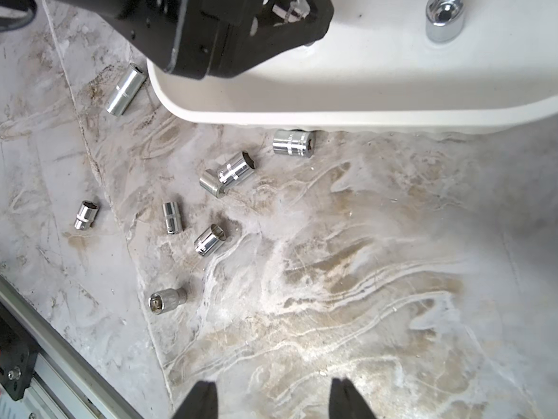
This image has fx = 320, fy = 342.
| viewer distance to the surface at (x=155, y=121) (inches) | 11.6 |
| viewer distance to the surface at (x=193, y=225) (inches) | 10.6 |
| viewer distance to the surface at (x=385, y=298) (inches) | 7.9 |
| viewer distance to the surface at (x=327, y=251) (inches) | 8.6 |
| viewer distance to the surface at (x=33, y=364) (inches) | 14.2 |
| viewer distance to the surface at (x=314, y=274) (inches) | 8.7 |
